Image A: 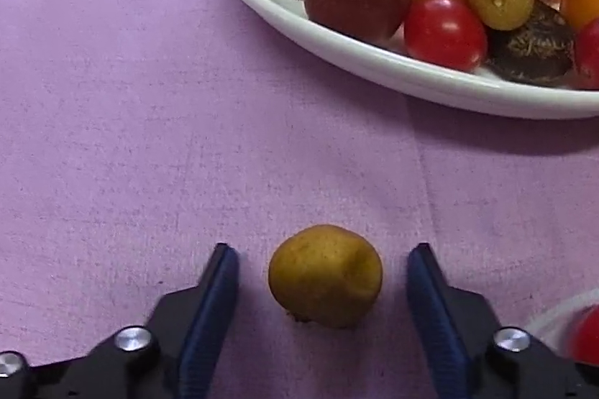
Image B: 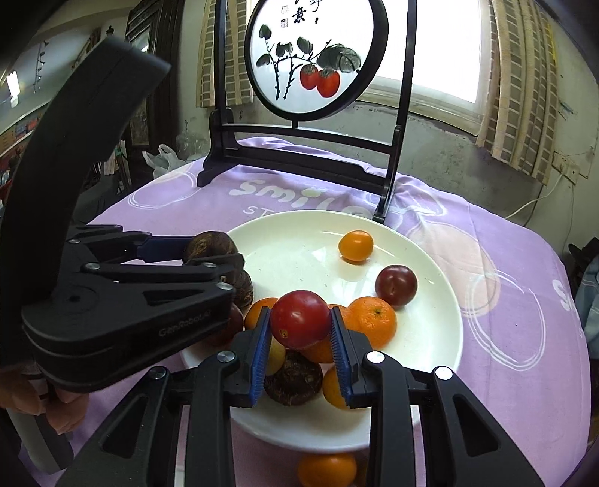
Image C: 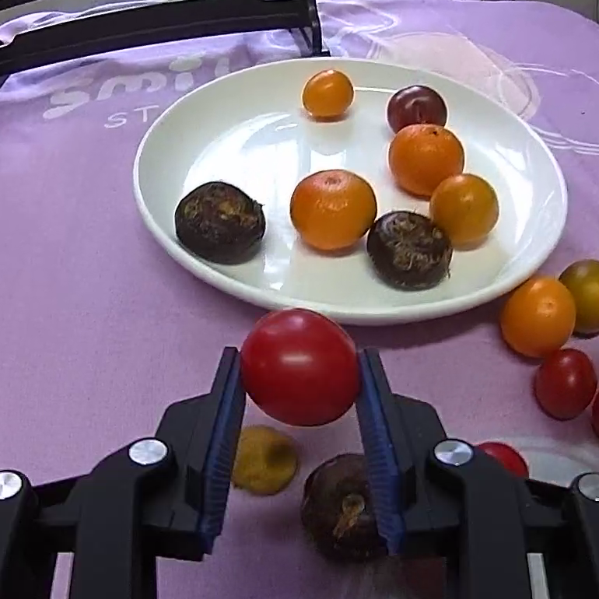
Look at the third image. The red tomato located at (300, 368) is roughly 1.1 in across.
